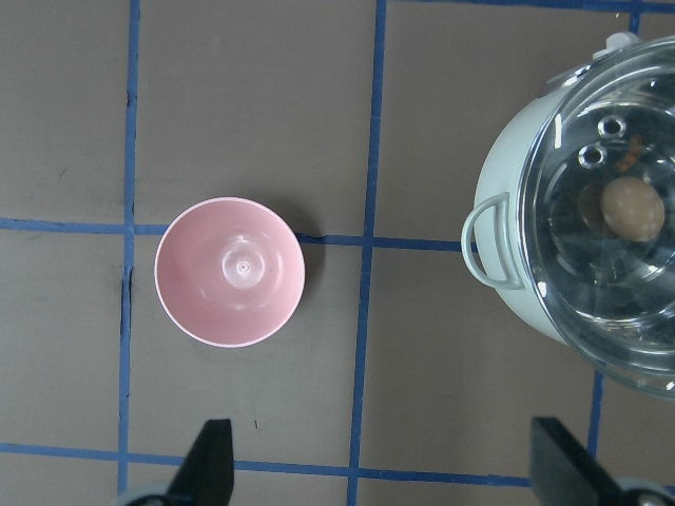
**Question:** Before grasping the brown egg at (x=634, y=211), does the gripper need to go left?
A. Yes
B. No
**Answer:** B. No

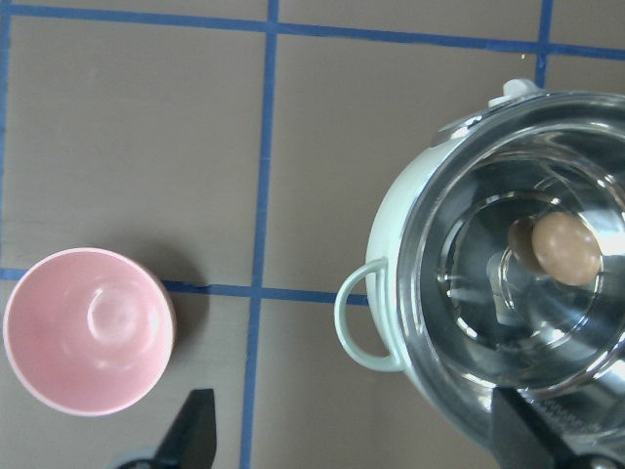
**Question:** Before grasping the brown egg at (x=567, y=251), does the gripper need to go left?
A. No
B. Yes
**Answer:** A. No

